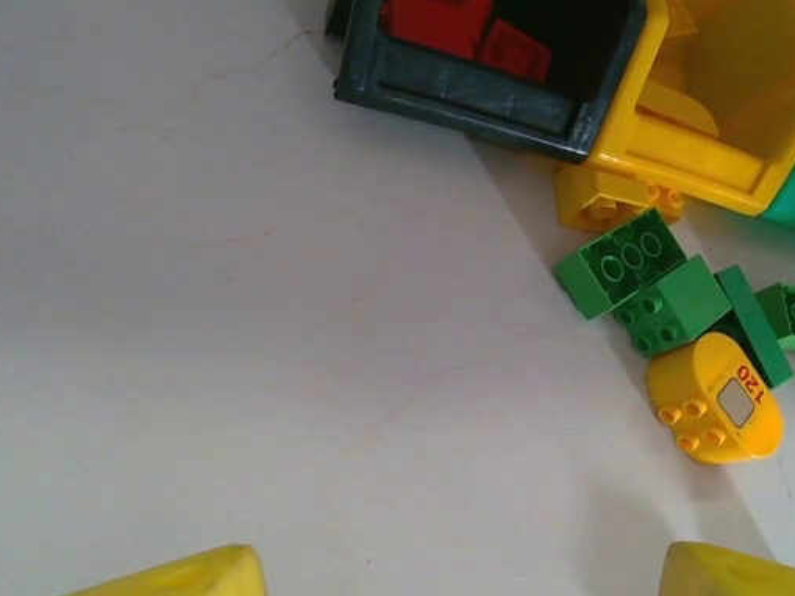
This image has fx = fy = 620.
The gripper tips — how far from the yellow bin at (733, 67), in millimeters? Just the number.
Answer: 366
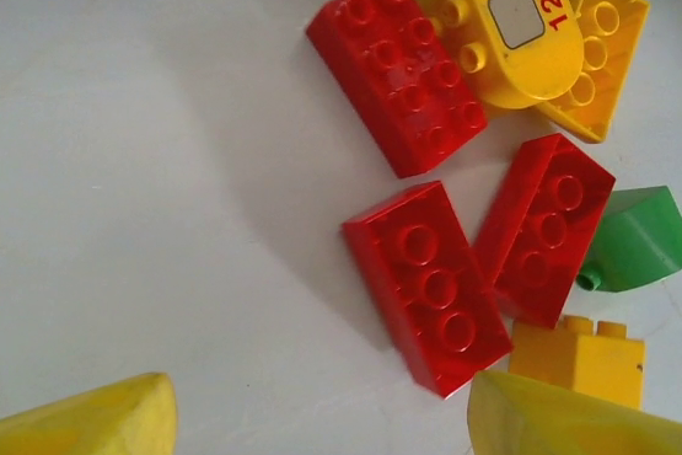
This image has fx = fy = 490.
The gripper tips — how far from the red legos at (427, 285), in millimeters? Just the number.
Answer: 75
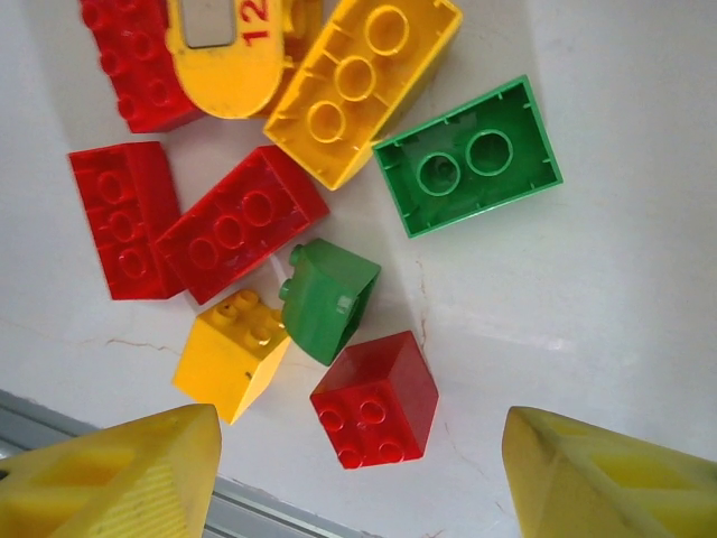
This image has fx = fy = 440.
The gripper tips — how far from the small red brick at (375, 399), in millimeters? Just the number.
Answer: 51
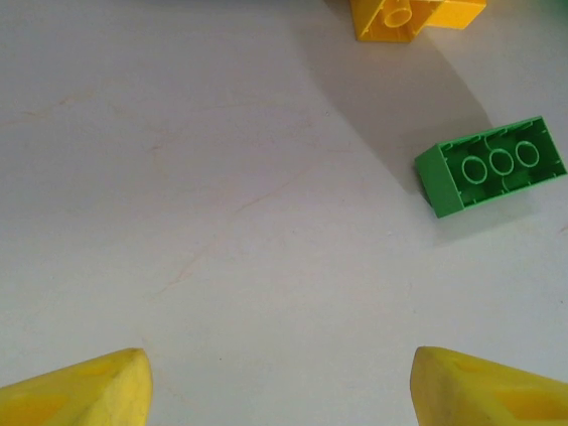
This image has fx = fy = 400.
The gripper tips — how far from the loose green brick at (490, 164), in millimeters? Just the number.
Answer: 142
